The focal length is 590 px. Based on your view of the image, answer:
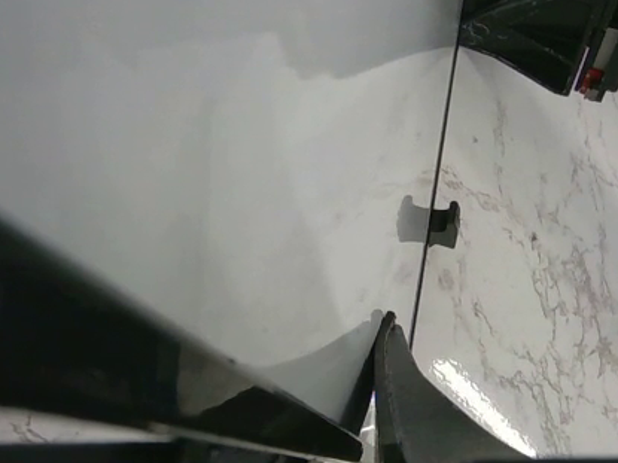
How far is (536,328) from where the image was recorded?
1.221ft

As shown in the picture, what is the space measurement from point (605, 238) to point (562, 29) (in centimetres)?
20.1

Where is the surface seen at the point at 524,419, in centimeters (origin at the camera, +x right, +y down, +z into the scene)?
(13.5, 11.8, 35.1)

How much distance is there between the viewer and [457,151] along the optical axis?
35.3cm

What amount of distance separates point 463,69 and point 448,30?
2.6 cm

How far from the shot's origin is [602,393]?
40.8 centimetres

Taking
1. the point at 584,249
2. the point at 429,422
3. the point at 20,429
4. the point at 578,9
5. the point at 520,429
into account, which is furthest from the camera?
the point at 584,249

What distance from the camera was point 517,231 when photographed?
37.6cm

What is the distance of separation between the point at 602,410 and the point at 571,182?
0.17 m

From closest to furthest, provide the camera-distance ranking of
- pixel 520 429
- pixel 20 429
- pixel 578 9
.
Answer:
pixel 20 429
pixel 578 9
pixel 520 429

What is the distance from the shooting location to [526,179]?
0.39 meters

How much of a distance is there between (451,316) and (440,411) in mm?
248

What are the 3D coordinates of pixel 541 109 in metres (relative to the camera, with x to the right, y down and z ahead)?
(0.169, -0.089, 0.417)

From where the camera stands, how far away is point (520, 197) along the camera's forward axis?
385mm

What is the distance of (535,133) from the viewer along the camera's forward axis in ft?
1.34

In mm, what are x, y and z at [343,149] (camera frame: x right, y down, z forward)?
(18, -41, 296)

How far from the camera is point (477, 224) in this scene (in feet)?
1.16

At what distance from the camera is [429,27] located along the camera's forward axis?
35.7cm

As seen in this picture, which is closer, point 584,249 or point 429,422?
point 429,422

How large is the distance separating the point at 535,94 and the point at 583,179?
0.08m

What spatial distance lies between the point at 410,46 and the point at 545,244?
0.17 m

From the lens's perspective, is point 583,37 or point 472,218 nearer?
point 583,37

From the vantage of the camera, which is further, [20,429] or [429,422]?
[20,429]
